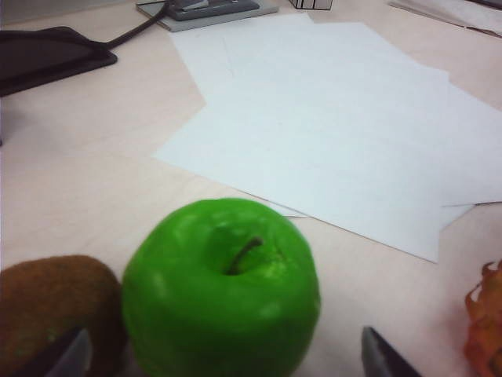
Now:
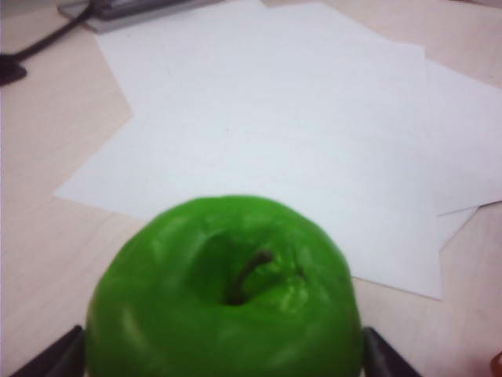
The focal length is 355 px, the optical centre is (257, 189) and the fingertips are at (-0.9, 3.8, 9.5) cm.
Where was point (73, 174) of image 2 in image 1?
[164, 143]
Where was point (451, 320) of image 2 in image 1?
[442, 277]
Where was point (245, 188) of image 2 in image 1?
[291, 170]
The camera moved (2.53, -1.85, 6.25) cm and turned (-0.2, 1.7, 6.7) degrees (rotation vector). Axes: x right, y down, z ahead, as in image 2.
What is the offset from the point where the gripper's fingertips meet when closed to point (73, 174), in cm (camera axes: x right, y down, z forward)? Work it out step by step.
In image 1: (164, 143)
Lens distortion: small
Corrected for the turn = (164, 143) rotated by (0.2, -1.7, -6.7) degrees = (148, 153)
Shift in x = 148 - 73 = 75 px
Pixels from centre = 148 - 257 = -109 px
Depth = (focal length * move right - pixels from centre * move ahead) / shift = (355 * 2.53 - (-109) * 6.25) / 75 = (898.15 - (-681.25)) / 75 = 1579.4 / 75 = 21.1 cm
Right of the camera = (x - centre x) * depth / focal length = (73 - 257) * 21.1 / 355 = -10.9 cm
Down from the camera = (y - centre y) * depth / focal length = (174 - 189) * 21.1 / 355 = -0.9 cm
From the fingertips = (right, down, depth) - fingertips = (-10.9, -0.9, 21.1) - (-0.9, 3.8, 9.5) = (-10.0, -4.7, 11.6) cm
Would the fingertips close on that exact spot? no
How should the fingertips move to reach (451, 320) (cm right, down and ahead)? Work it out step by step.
In image 1: (442, 277)
Lens distortion: small
Corrected for the turn = (442, 277) rotated by (0.2, -1.7, -6.7) degrees = (437, 253)
Shift in y = 253 - 320 = -67 px
Pixels from centre = 253 - 189 = 64 px
Depth = (focal length * move down - pixels from centre * move ahead) / shift = (355 * (-1.85) - 64 * 6.25) / (-67) = (-656.75 - 400) / (-67) = -1056.75 / (-67) = 15.8 cm
Right of the camera = (x - centre x) * depth / focal length = (451 - 257) * 15.8 / 355 = 8.6 cm
Down from the camera = (y - centre y) * depth / focal length = (320 - 189) * 15.8 / 355 = 5.8 cm
From the fingertips = (right, down, depth) - fingertips = (8.6, 5.8, 15.8) - (-0.9, 3.8, 9.5) = (9.5, 2.0, 6.3) cm
Would the fingertips close on that exact spot? no
